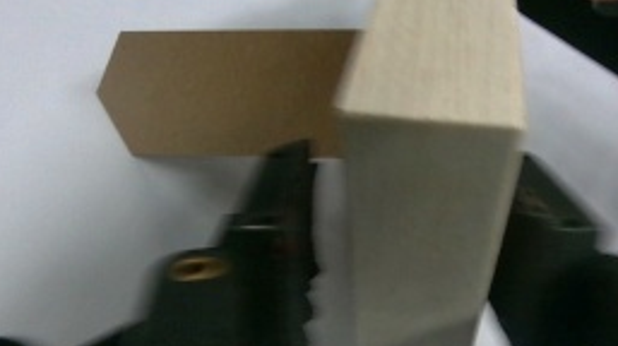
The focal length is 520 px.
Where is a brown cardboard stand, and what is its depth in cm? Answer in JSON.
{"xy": [222, 90], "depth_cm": 23.2}
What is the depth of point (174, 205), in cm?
25.5
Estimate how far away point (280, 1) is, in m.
0.40
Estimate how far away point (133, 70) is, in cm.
24.1
